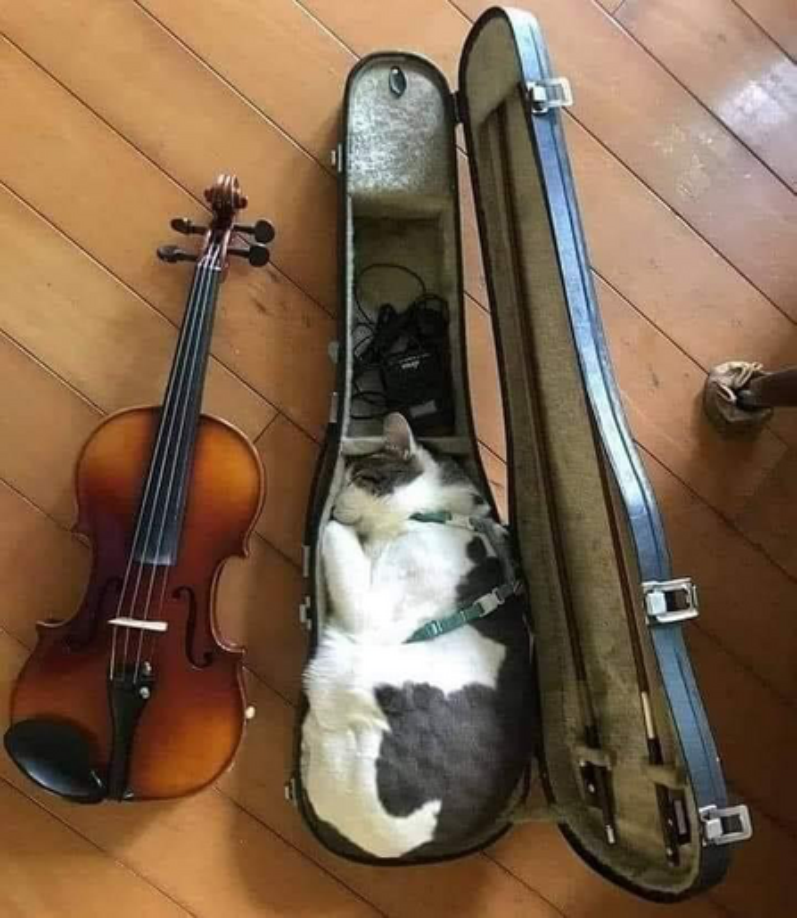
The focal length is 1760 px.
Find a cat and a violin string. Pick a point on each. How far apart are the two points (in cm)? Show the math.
Cat: at (412, 696), depth ~ 151.3 cm
Violin string: at (180, 435), depth ~ 150.9 cm
Gap in the image plane ~ 30.0 cm
Depth gap = 151.3 - 150.9 = 0.4 cm
Total distance = sqrt(gap in the image plane**2 + depth gap**2) = sqrt(30.0**2 + 0.4**2) = 30.0 cm
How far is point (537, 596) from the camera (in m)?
1.585
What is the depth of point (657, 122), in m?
1.786
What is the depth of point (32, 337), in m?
1.648
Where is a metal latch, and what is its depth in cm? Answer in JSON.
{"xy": [671, 601], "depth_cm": 137.9}
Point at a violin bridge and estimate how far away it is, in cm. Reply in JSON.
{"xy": [139, 624], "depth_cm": 148.2}
